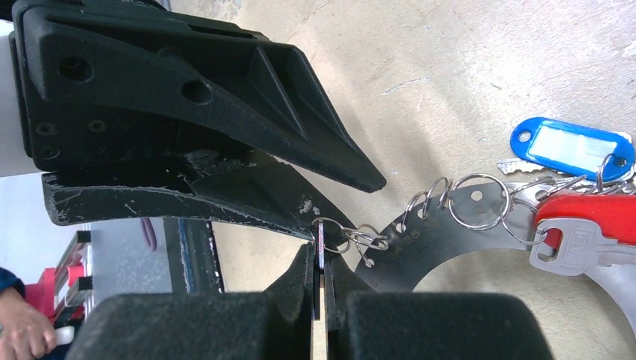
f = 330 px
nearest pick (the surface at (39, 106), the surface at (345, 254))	the surface at (39, 106)
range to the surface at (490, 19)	18.2cm
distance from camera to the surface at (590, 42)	15.0cm
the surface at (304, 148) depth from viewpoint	12.4cm
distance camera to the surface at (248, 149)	17.3cm
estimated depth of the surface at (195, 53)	12.1cm
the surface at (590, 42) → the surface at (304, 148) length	14.5cm
